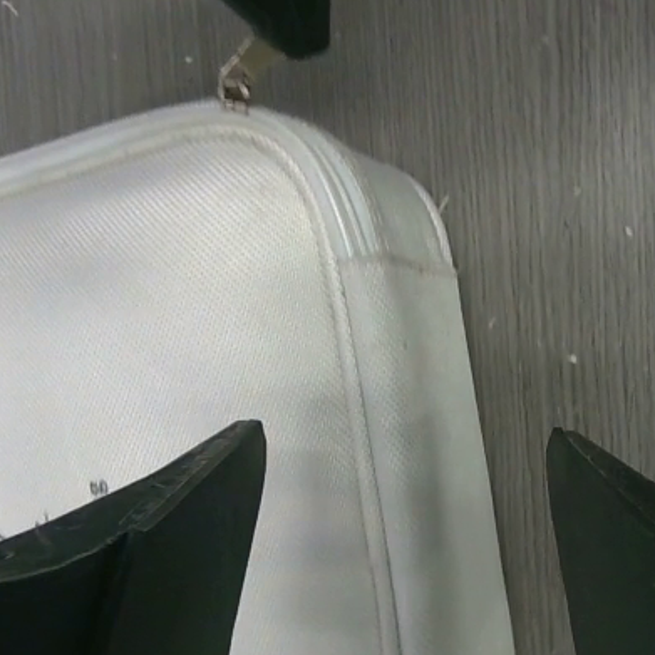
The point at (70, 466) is ninety-four millimetres above the table.
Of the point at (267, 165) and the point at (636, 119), the point at (636, 119) is lower.
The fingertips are one hundred nine millimetres off the table.
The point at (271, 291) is ninety-two millimetres above the table.
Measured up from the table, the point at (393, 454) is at eighty-five millimetres.
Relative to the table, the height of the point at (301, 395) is ninety-two millimetres.
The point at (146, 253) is ninety-three millimetres above the table.
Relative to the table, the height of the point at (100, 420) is ninety-four millimetres.
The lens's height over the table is two hundred forty-eight millimetres.
